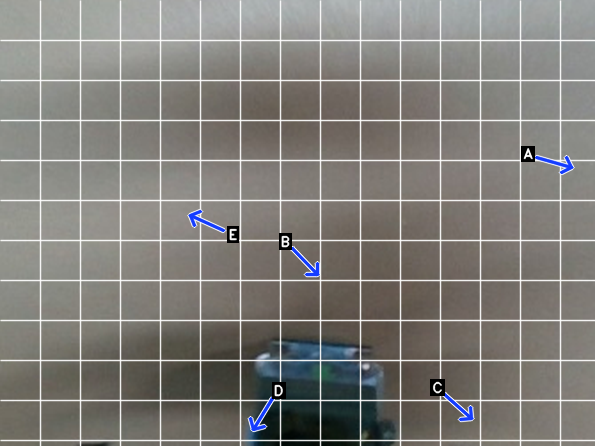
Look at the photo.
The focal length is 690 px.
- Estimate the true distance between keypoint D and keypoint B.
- 2.0 inches.
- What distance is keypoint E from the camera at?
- 8.0 inches.
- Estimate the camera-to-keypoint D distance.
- 7.0 inches.
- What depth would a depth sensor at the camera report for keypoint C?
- 8.5 inches.
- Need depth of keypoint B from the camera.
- 8.1 inches.
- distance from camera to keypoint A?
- 7.7 inches.
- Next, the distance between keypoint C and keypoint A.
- 3.3 inches.
